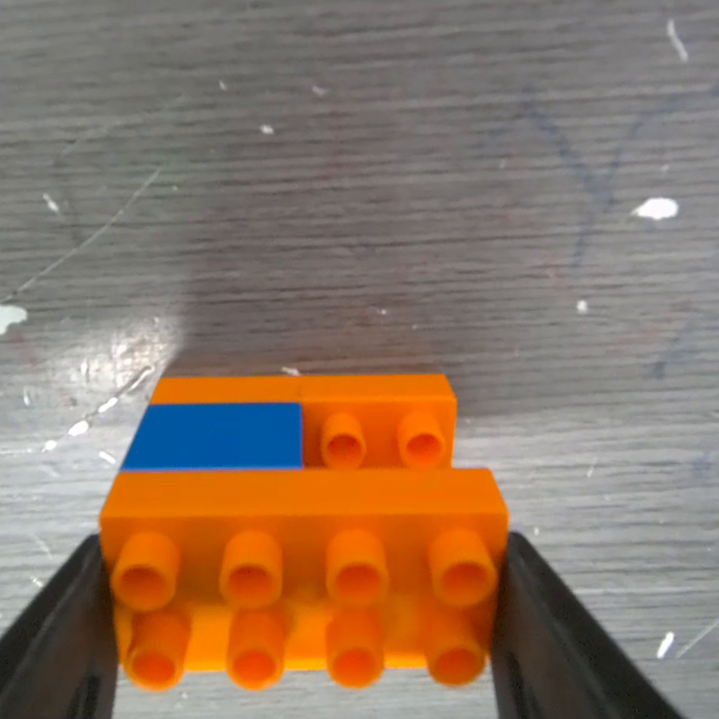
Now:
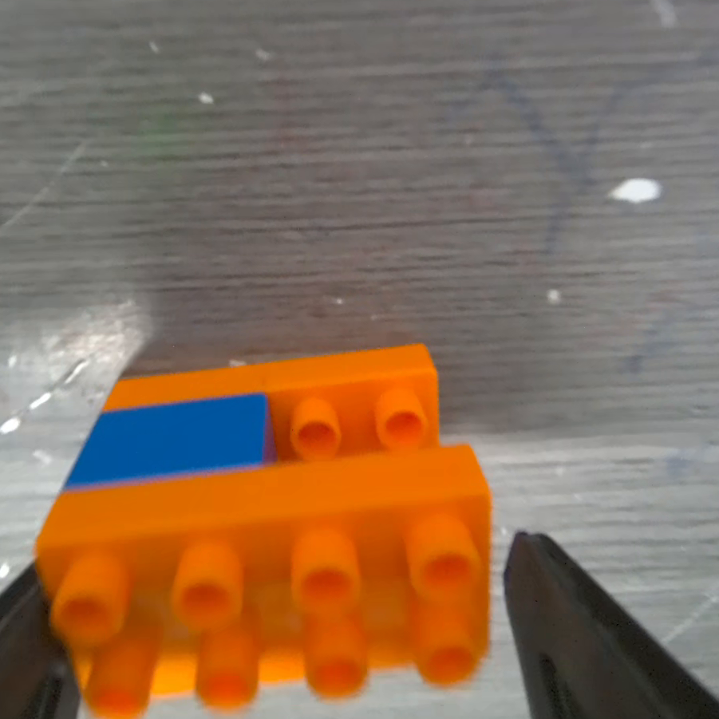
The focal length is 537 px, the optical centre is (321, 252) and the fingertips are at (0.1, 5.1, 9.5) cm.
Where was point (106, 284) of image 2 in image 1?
[172, 297]
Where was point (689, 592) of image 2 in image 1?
[716, 593]
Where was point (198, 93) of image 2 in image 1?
[260, 125]
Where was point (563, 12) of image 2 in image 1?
[588, 50]
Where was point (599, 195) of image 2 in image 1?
[623, 213]
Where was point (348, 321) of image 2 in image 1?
[391, 331]
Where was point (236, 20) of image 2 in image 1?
[296, 61]
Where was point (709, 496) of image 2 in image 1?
out of view
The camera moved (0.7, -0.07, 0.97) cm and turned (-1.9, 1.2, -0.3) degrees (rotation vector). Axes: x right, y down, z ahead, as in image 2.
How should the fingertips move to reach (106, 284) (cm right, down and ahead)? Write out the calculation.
In image 1: (172, 297)
Lens distortion: small
With the camera's turn undone = (172, 297) rotated by (1.9, -1.2, 0.3) degrees = (160, 279)
Shift in x = 160 - 106 = 54 px
Pixels from centre = 160 - 321 = -161 px
Depth = (focal length * move right - pixels from centre * move ahead) / shift = (537 * 0.7 - (-161) * 0.97) / 54 = (375.9 - (-156.17)) / 54 = 532.07 / 54 = 9.9 cm
Right of the camera = (x - centre x) * depth / focal length = (106 - 321) * 9.9 / 537 = -4.0 cm
Down from the camera = (y - centre y) * depth / focal length = (284 - 252) * 9.9 / 537 = 0.6 cm
From the fingertips = (right, down, depth) - fingertips = (-4.0, 0.6, 9.9) - (0.1, 5.1, 9.5) = (-4.1, -4.5, 0.4) cm
If I closed now, would that point be between the fingertips? no
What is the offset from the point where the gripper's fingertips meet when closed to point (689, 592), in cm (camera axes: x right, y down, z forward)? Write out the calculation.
In image 1: (716, 593)
Lens distortion: small
With the camera's turn undone = (716, 593) rotated by (1.9, -1.2, 0.3) degrees = (690, 566)
Shift in y = 566 - 592 = -26 px
Pixels from centre = 566 - 252 = 314 px
Depth = (focal length * move down - pixels from centre * move ahead) / shift = (537 * (-0.07) - 314 * 0.97) / (-26) = (-37.59 - 304.58) / (-26) = -342.17 / (-26) = 13.2 cm
Right of the camera ≈ 9.1 cm
Down from the camera ≈ 7.8 cm
From the fingertips = (right, down, depth) - fingertips = (9.1, 7.8, 13.2) - (0.1, 5.1, 9.5) = (9.0, 2.7, 3.7) cm
If I closed now, would that point be between the fingertips? no
